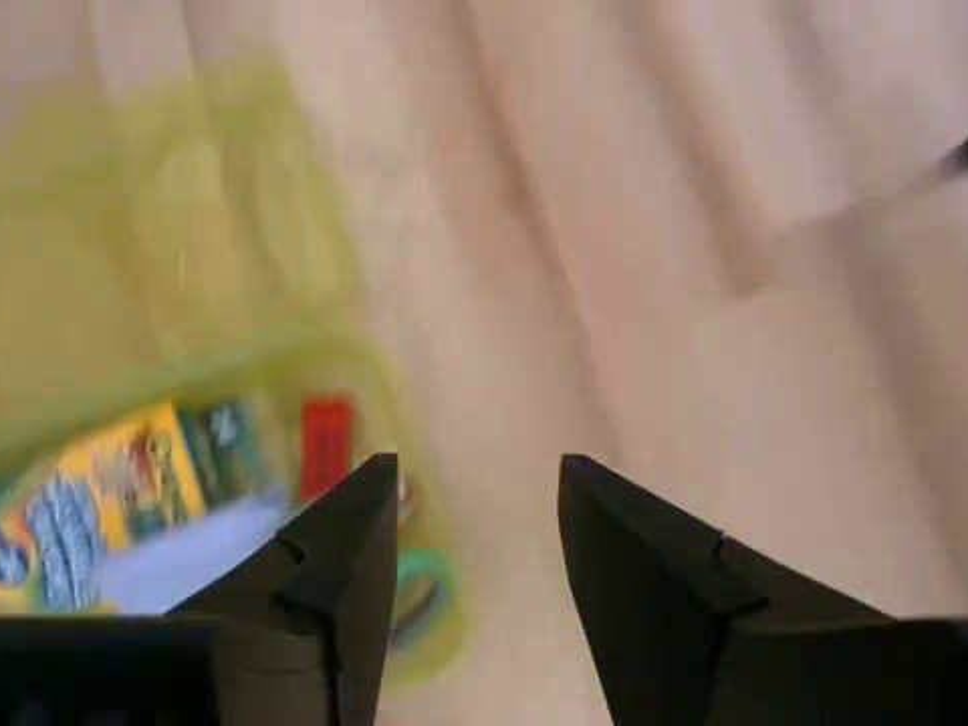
Query: Compute the distance between the fingertips and the green scissors handle seen at (426, 587). In cm, please. Leave out the unit.
Result: 17.4
